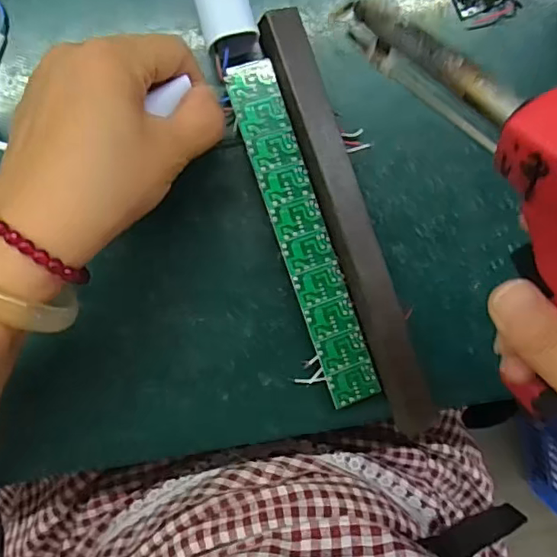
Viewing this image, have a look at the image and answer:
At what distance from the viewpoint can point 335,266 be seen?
0.991 feet

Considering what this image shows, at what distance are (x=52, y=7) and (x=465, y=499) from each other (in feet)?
1.522

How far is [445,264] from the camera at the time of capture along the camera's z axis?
0.318 m

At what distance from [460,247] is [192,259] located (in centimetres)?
15.3

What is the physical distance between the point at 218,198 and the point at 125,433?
0.142 metres

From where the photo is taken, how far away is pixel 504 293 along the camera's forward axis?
0.204 m

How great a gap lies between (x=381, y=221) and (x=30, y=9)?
8.86 inches

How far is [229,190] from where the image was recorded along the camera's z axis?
0.312 m

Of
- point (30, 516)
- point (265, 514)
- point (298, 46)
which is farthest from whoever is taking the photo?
point (30, 516)

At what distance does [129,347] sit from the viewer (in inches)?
12.25

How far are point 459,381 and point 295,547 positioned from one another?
12.8 cm

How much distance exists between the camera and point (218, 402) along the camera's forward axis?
316mm

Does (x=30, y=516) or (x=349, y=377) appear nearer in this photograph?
(x=349, y=377)

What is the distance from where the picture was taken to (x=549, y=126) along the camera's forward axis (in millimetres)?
167

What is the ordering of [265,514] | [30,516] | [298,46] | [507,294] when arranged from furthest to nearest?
[30,516], [265,514], [298,46], [507,294]

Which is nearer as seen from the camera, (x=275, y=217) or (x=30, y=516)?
(x=275, y=217)

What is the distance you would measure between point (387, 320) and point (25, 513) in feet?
1.084

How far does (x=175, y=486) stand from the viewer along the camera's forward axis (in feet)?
1.247

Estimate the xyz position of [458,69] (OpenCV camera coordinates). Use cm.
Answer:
(6.3, -7.3, 19.5)

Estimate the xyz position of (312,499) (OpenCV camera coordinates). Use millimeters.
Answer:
(21, 138, 345)

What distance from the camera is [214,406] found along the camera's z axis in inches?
12.46

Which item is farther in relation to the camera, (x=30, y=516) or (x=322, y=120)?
(x=30, y=516)

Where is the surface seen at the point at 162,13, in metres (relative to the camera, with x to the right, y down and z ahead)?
(-0.063, -0.144, 0.301)
